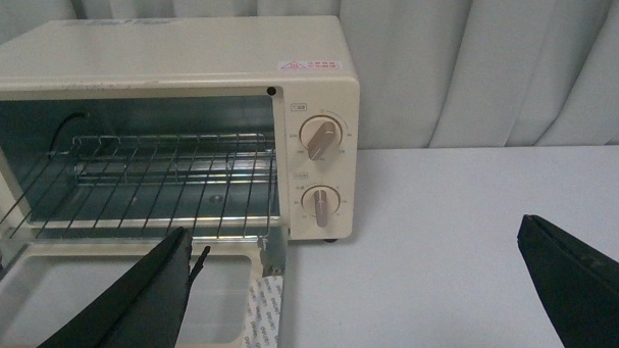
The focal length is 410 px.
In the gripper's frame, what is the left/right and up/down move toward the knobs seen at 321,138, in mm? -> 4 to the right, 98 down
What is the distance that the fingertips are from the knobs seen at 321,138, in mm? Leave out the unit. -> 237
